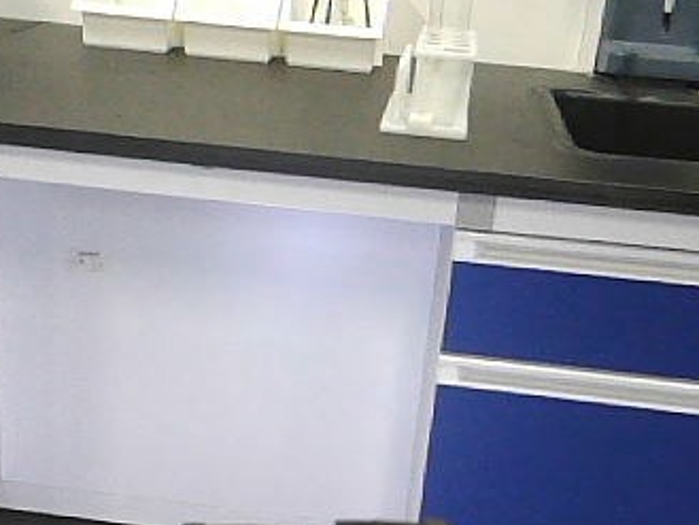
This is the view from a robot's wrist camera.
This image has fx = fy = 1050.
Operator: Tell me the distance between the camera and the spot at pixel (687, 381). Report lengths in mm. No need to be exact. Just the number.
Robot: 1145
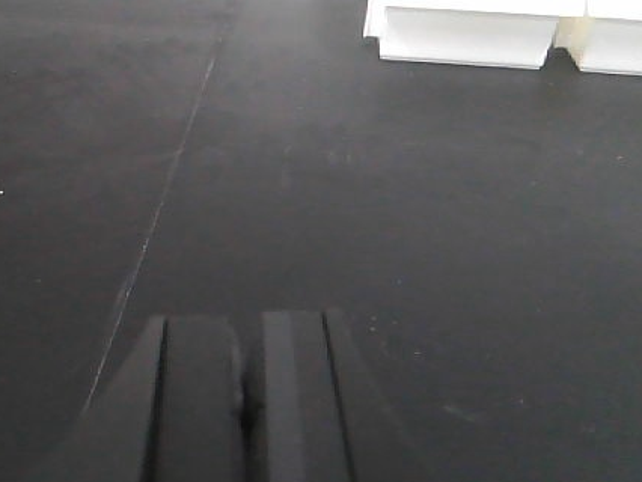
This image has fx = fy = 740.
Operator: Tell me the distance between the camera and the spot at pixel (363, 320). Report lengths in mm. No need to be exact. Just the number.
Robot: 366
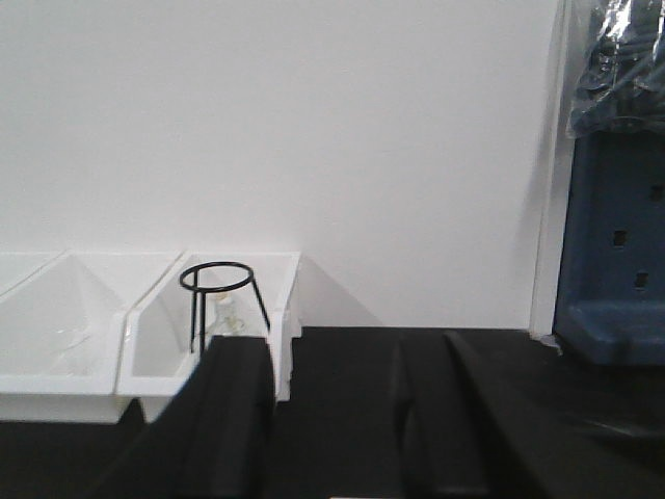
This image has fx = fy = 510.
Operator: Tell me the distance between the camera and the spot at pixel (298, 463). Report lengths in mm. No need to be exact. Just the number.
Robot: 479
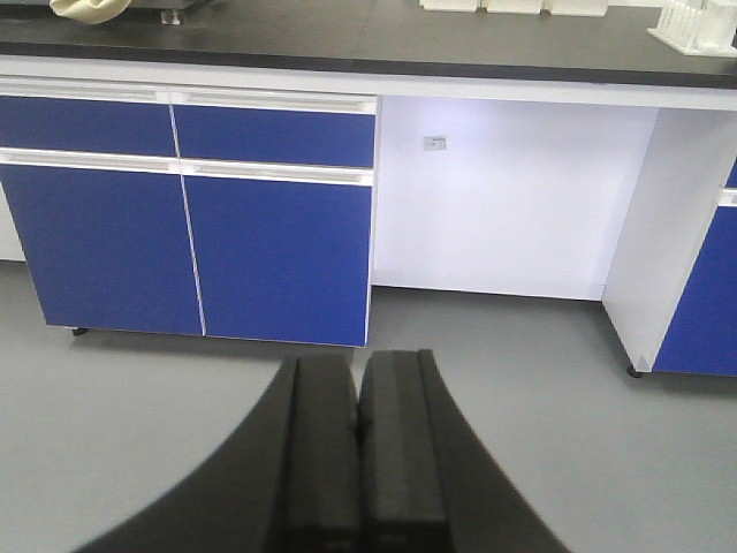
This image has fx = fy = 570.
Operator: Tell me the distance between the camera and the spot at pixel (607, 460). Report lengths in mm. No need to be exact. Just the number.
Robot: 1169
